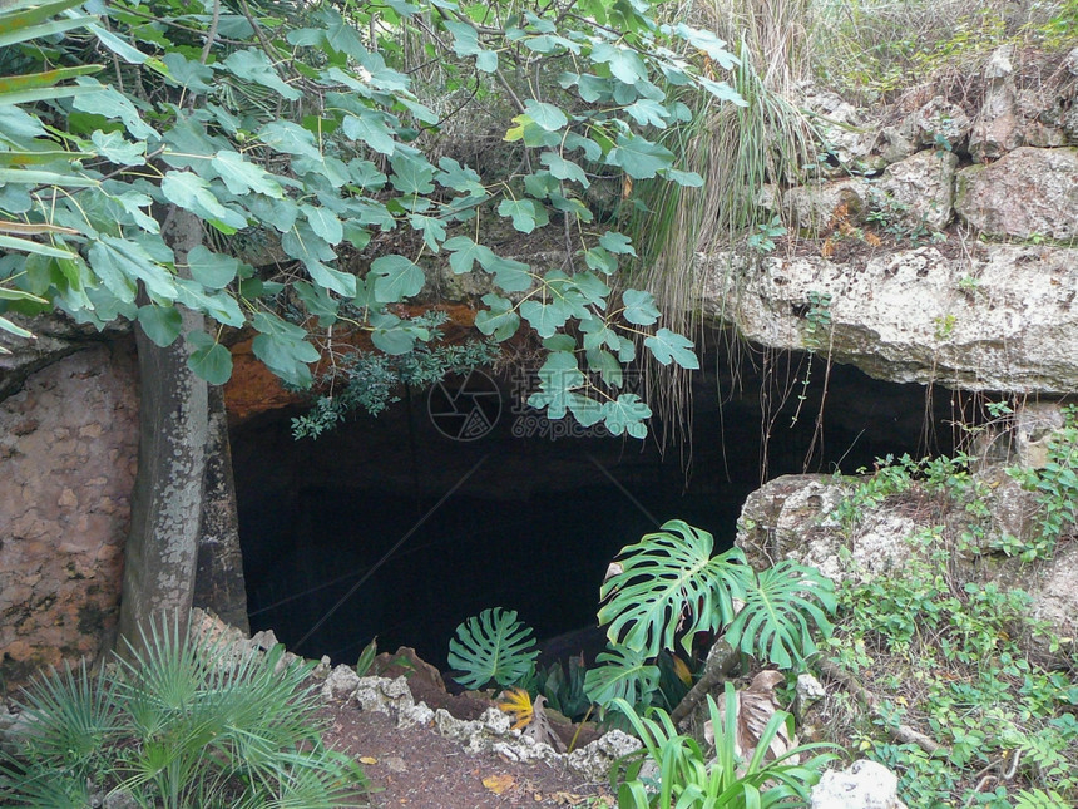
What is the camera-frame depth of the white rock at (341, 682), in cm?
326.6
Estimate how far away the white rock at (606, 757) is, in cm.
267.8
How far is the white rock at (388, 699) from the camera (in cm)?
318.9
